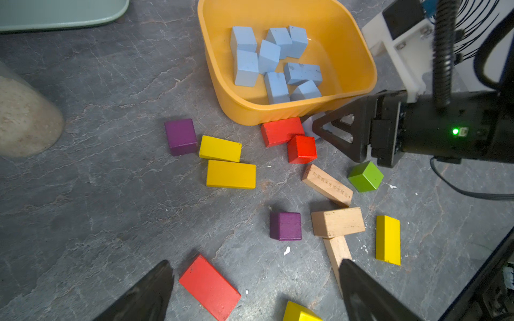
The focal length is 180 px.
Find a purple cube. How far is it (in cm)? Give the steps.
Pixel: (284, 222)
Edge pixels: (269, 226), (301, 226)
Size in the image = 301 - 269 = 32 px
True size ≈ 3.7 cm
Depth = focal length * true size / size in the image = 180 * 3.7 / 32 = 20.8 cm
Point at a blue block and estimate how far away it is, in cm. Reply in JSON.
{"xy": [275, 84], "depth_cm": 26.7}
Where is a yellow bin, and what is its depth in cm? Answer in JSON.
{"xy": [336, 49], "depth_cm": 31.3}
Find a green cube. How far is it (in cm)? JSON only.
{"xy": [366, 176], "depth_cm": 25.8}
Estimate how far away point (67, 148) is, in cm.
18.8
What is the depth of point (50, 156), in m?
0.182
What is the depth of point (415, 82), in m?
0.170
